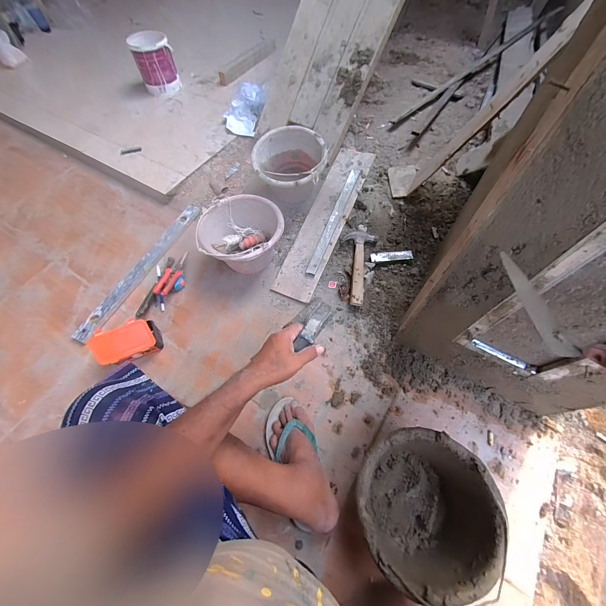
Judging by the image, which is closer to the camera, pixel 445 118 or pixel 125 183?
pixel 125 183

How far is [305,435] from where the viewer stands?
60.7cm

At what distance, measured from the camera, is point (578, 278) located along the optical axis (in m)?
0.38

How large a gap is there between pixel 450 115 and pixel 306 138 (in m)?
0.75

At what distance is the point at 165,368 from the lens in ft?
2.50

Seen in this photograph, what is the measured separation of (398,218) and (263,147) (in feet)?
1.72

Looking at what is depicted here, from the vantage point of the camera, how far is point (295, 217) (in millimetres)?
958

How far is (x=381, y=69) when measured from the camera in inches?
54.78

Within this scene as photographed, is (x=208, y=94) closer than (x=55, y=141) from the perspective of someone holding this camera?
No

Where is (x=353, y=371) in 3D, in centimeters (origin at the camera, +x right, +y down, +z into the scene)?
(14.3, 19.3, 74.3)

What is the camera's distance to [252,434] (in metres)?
0.68

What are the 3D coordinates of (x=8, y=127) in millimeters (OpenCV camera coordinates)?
(-1356, -811, 1221)

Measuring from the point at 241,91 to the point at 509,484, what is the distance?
5.375 ft

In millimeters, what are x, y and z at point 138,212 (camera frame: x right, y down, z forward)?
(-629, -344, 1014)

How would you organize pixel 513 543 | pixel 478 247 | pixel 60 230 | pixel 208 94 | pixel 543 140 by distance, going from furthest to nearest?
1. pixel 208 94
2. pixel 60 230
3. pixel 513 543
4. pixel 478 247
5. pixel 543 140

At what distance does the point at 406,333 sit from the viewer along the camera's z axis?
700mm

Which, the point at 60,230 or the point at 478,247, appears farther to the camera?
the point at 60,230

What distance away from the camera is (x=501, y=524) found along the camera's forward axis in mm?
460

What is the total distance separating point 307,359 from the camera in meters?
0.46

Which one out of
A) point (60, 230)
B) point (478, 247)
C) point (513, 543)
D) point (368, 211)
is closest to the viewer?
point (478, 247)

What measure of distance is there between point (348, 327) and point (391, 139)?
33.75 inches

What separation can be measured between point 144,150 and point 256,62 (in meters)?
0.84

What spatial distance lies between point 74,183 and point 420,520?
157.5 centimetres
